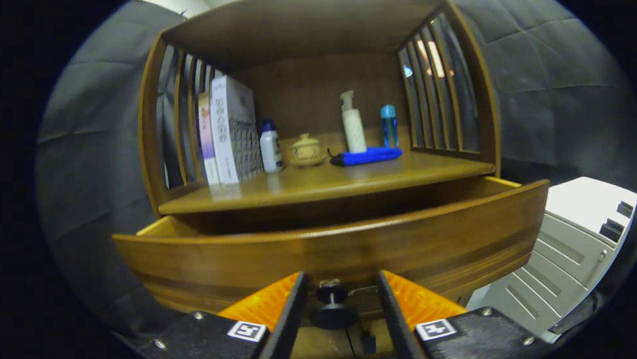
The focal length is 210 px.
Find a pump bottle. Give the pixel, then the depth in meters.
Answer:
(352, 124), 0.490 meters

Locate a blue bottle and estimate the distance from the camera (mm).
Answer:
[389, 125], 477 mm

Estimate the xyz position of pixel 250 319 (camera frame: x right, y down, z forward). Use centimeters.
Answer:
(-3.7, 7.9, 8.0)

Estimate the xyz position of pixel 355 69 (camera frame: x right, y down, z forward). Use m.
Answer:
(0.098, -0.367, 0.535)

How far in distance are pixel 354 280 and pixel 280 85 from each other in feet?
1.94

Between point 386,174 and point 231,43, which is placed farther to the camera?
point 231,43

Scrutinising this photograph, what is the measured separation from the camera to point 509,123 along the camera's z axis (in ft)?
2.13

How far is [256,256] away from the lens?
0.451 ft

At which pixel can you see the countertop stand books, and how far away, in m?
(229, 131), 0.373 m

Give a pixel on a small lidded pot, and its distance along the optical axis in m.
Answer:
(306, 150), 0.464 m

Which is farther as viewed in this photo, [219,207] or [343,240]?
[219,207]

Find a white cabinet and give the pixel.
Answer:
(574, 247)

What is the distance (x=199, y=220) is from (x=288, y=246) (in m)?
0.27

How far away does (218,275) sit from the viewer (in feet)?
0.47

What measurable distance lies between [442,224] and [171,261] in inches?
9.02

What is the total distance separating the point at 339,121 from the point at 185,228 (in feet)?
1.57

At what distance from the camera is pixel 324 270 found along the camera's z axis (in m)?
0.14

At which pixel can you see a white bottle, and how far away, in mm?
(270, 147), 446 mm

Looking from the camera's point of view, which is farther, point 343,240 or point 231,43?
point 231,43

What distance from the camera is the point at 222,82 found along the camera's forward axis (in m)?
0.36

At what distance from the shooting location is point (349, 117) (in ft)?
1.61

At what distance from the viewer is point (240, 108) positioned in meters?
0.43

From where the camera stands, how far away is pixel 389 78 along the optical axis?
53.2 cm
